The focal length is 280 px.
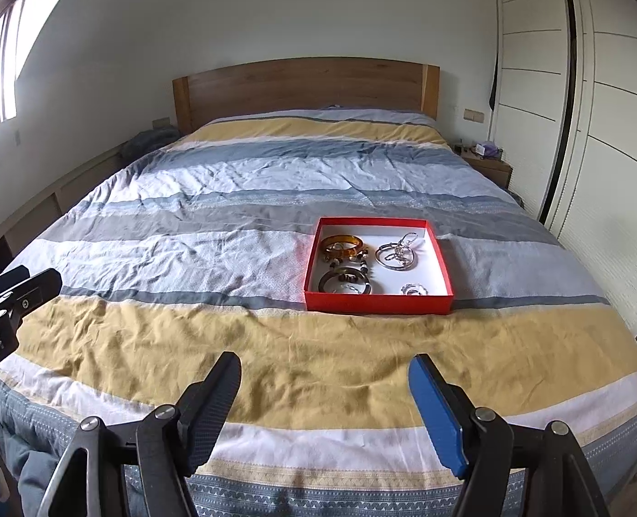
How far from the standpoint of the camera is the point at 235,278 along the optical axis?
44.3 cm

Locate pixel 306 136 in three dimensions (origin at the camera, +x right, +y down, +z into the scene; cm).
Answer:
(-6.4, -61.9, 133.2)

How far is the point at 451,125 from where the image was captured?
1.750 meters

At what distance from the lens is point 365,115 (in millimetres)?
1485

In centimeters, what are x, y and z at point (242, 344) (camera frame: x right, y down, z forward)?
(-9.6, 10.7, 33.3)

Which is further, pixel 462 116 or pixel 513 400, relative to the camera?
pixel 462 116

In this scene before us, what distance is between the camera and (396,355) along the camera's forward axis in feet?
1.005

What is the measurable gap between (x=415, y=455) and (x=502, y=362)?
0.173m

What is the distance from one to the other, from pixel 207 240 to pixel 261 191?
27.3cm

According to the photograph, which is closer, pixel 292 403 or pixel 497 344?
pixel 292 403

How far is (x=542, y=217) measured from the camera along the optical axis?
124.2 centimetres

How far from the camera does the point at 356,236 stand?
20.88 inches

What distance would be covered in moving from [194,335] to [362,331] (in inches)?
8.70

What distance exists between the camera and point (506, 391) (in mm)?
251

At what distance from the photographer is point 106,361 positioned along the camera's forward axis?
0.958 feet

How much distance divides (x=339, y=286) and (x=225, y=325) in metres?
0.176

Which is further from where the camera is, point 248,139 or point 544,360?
point 248,139

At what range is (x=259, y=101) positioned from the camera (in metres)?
1.676

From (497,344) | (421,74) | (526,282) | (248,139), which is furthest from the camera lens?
(421,74)

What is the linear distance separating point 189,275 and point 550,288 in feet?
2.147

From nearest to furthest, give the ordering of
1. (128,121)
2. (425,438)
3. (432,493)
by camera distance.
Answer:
1. (432,493)
2. (425,438)
3. (128,121)

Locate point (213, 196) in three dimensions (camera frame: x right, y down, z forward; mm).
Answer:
(-297, -181, 746)

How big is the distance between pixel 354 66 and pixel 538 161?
4.237 feet
